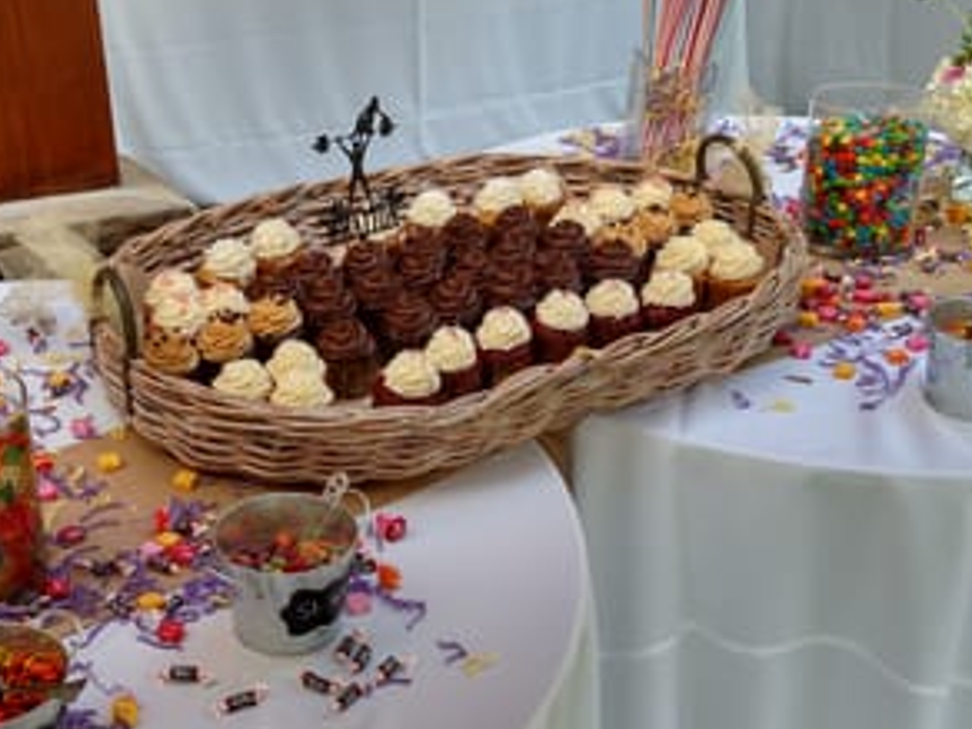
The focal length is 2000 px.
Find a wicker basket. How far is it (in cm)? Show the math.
Position in the image: (447, 424)
Edges: (108, 384), (793, 304)
Size in the image = √((793 - 108)² + (384 - 304)²) = 690 px
Physical size ≈ 69.1 cm
Distance from the camera = focal length × physical size / size in the image = 2000 × 69.1 / 690 = 200.3 cm
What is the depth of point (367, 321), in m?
2.164
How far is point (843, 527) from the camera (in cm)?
200.7
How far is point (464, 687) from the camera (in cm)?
167.5
